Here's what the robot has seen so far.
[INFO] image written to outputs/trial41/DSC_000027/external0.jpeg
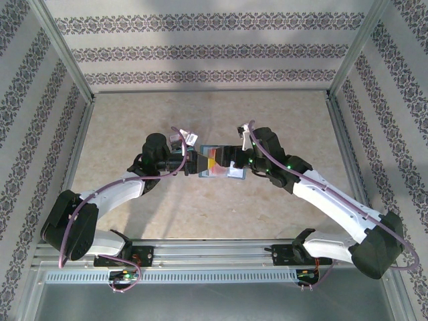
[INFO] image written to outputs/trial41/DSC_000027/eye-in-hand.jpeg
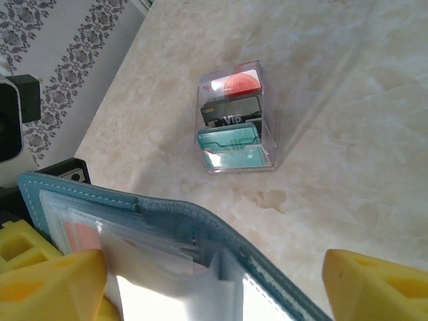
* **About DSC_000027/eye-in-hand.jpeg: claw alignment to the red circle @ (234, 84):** 3 cm to the right / 2 cm up
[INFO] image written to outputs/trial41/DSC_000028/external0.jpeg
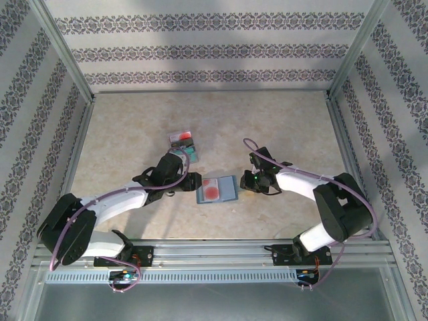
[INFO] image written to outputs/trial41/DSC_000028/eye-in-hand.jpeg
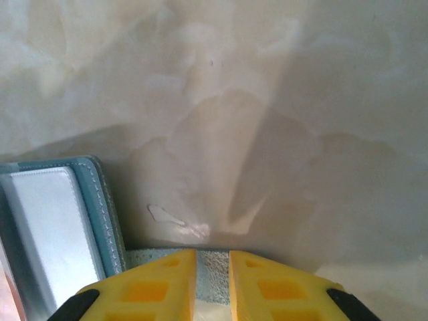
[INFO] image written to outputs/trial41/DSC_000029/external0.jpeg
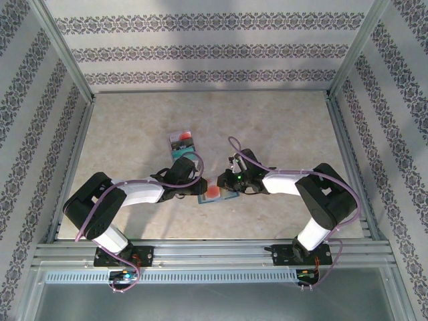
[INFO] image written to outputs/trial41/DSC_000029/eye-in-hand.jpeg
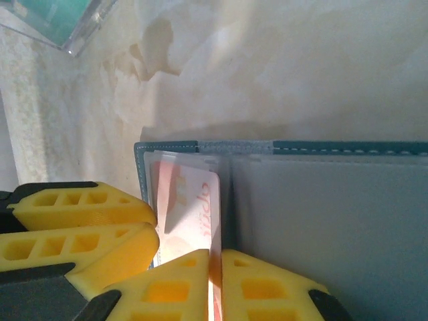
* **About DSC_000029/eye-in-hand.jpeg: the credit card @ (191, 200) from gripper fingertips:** 3 cm
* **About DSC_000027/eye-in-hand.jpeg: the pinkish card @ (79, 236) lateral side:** Left
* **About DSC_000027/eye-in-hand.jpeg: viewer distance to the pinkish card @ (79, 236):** 10 cm
